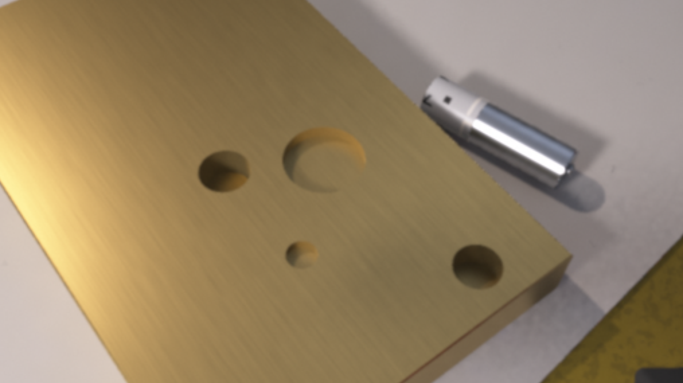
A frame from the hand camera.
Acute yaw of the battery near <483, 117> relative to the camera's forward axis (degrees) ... 54°
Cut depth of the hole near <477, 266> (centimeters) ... 1 centimeter
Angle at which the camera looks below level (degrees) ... 55°
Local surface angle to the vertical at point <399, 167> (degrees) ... 90°
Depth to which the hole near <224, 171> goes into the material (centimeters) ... 1 centimeter
